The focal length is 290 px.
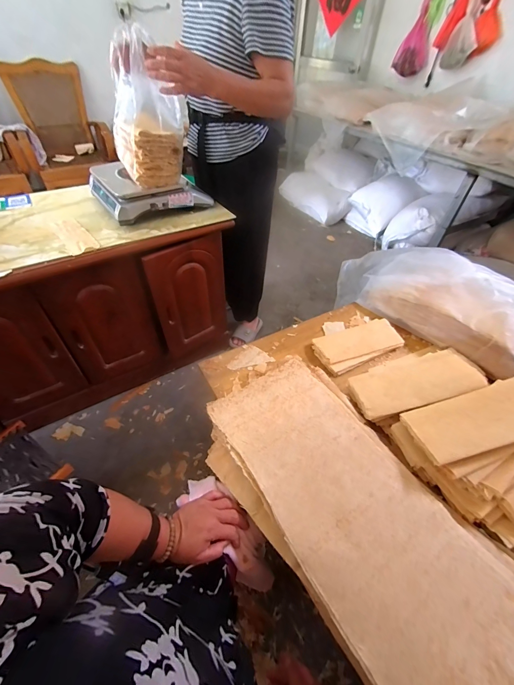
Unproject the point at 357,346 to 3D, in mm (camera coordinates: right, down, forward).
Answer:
(296, 11, 870)

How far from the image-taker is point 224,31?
79.7cm

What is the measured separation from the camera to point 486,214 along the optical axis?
214.4cm

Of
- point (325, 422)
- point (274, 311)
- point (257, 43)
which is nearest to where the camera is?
point (325, 422)

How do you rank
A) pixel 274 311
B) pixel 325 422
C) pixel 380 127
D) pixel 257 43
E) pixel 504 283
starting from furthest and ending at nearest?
1. pixel 380 127
2. pixel 274 311
3. pixel 504 283
4. pixel 257 43
5. pixel 325 422

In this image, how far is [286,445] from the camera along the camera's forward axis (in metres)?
0.61

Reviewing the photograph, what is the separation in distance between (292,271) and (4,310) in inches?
63.19

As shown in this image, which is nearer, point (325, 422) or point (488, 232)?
point (325, 422)

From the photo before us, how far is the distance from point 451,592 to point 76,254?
1118 millimetres

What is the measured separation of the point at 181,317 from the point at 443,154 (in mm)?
1868

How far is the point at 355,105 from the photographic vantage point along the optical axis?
7.097 ft

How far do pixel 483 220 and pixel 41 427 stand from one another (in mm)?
2929

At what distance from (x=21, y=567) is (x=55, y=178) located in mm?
2788

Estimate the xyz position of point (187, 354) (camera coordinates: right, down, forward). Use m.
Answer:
(-0.322, 0.055, 1.365)

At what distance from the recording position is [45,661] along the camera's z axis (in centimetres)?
17.9

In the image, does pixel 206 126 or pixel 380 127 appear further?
pixel 380 127

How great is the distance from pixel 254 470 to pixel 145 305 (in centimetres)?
77.6

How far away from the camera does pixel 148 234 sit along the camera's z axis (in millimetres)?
948

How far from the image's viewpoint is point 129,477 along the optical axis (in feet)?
3.54

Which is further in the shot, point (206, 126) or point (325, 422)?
point (206, 126)

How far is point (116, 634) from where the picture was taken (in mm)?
232

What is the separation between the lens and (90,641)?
0.696ft

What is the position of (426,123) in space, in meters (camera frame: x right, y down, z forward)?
(1.065, -1.376, 1.849)
